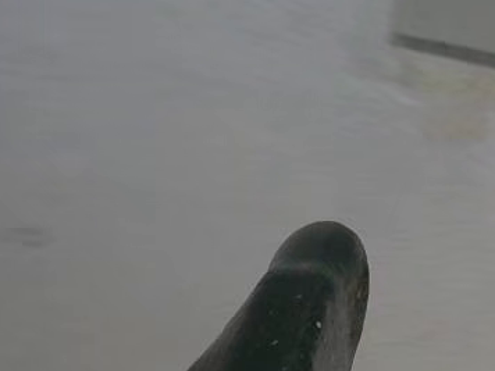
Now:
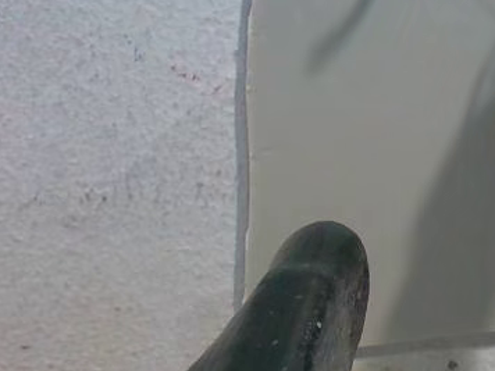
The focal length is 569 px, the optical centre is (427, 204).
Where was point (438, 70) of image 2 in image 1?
out of view
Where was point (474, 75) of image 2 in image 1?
out of view
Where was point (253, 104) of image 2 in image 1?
out of view
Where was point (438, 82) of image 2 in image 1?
out of view
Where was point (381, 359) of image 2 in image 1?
[493, 71]
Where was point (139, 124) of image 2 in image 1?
out of view
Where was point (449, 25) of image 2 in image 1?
out of view
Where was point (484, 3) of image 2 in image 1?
out of view
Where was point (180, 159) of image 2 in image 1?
out of view
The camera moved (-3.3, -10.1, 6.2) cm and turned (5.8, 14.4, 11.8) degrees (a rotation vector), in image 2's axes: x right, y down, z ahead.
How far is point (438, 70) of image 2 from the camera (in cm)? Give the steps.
Same point in image 1: out of view, so can't triangulate
Depth ≈ 19.7 cm
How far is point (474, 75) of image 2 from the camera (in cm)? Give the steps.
Same point in image 1: out of view, so can't triangulate
Depth ≈ 20.3 cm
